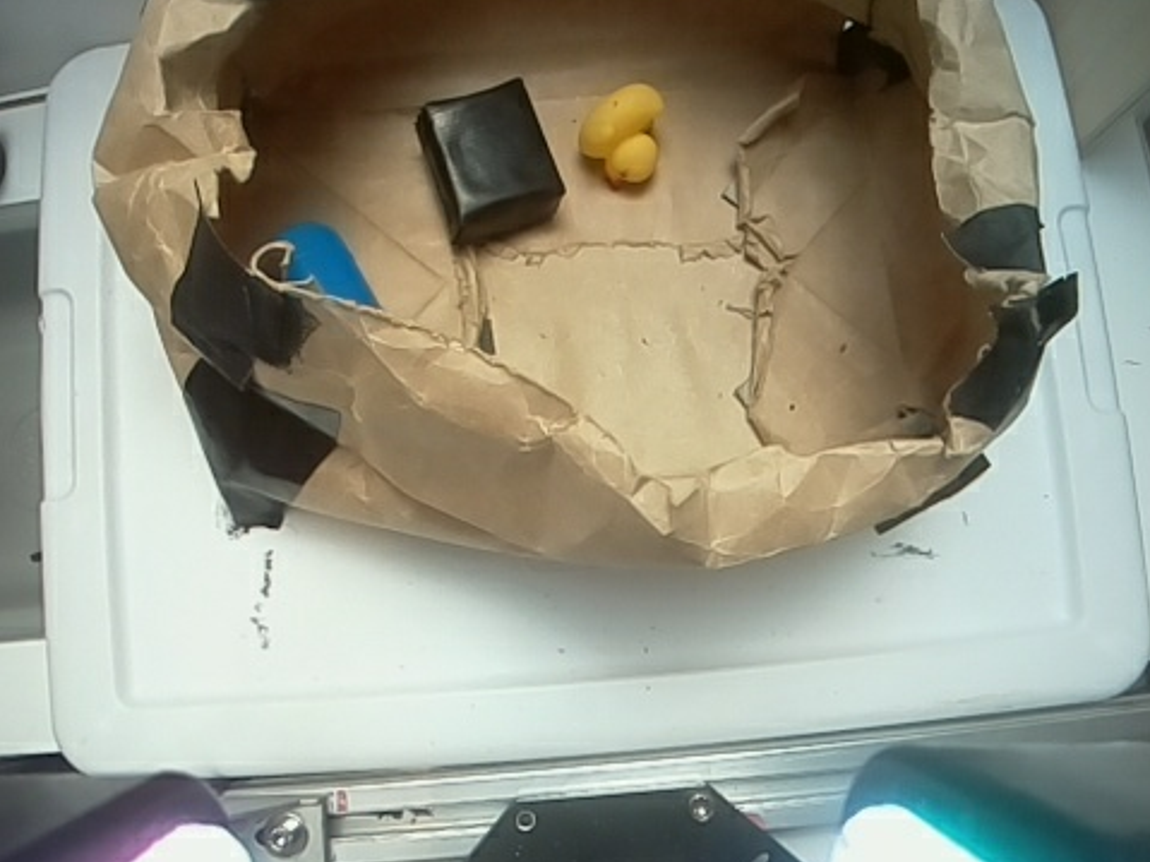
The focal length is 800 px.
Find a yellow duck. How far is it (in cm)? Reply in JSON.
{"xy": [618, 130], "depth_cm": 28.5}
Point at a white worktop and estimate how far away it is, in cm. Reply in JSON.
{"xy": [510, 651], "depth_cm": 28.3}
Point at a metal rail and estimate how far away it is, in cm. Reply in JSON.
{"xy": [438, 812], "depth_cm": 27.9}
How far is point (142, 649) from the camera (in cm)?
28.6
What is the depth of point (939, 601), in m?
0.282
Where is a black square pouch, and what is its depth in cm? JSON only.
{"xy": [490, 162], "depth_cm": 27.9}
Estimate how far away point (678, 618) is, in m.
0.283
